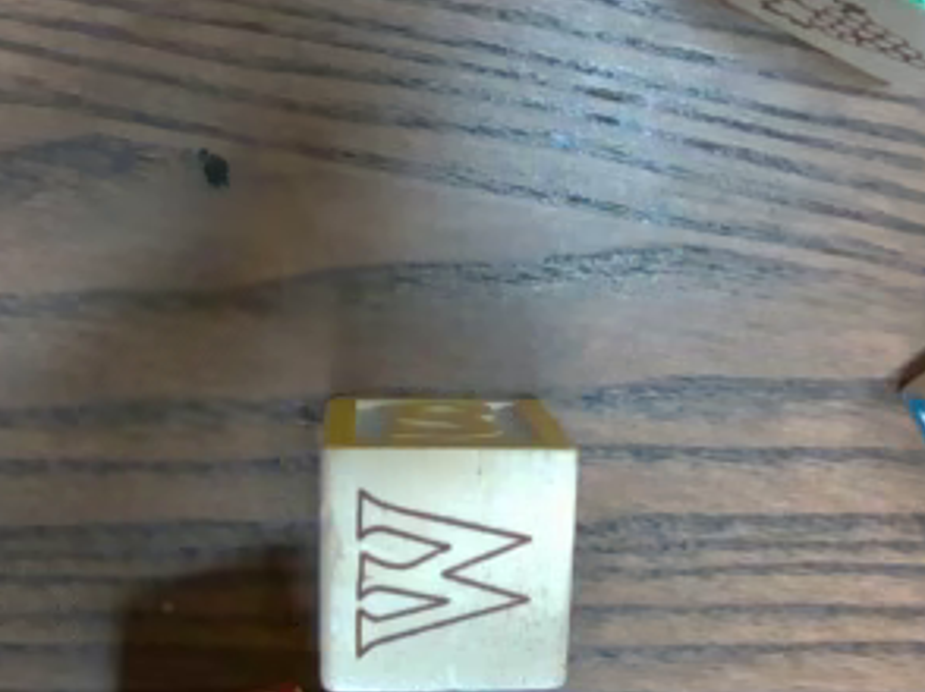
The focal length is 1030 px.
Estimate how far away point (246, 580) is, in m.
0.149
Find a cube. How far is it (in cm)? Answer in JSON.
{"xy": [451, 473], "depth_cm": 11.7}
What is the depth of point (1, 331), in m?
0.138
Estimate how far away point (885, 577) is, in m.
0.160
